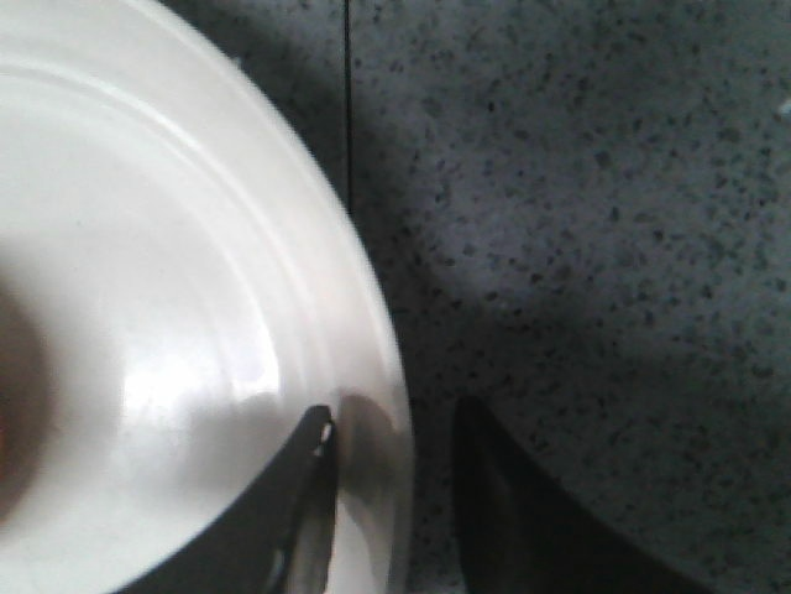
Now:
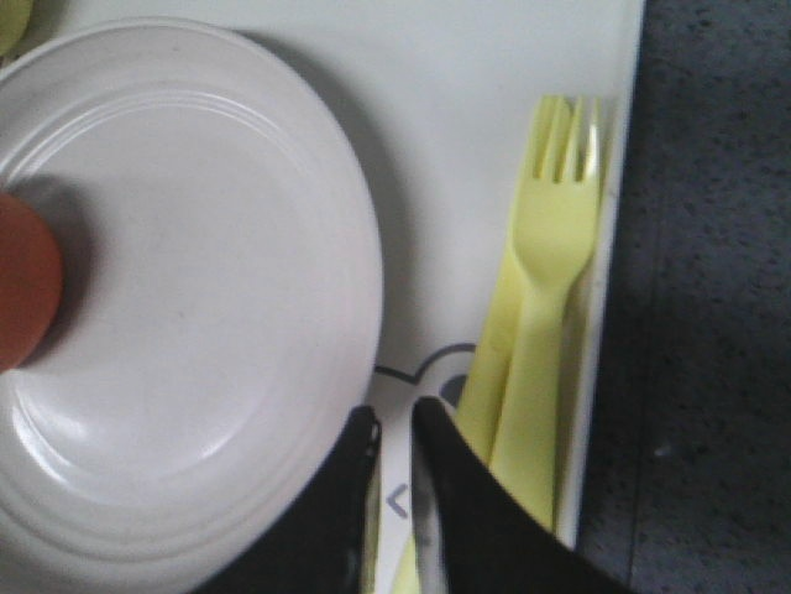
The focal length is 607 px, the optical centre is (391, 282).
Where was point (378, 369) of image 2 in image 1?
out of view
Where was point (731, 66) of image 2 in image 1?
out of view
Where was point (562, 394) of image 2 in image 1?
out of view
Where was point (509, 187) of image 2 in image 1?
out of view
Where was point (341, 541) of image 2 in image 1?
on the gripper
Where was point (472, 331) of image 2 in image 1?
out of view
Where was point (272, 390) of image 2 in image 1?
out of view
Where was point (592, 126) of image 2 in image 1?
out of view
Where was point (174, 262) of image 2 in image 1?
out of view
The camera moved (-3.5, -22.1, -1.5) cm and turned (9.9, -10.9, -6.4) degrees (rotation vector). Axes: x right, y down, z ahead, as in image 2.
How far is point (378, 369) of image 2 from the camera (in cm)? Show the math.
Same point in image 1: out of view, so can't triangulate
Depth by eye ~ 19.3 cm
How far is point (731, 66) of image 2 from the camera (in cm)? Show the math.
Same point in image 1: out of view, so can't triangulate
Depth by eye ~ 18.1 cm
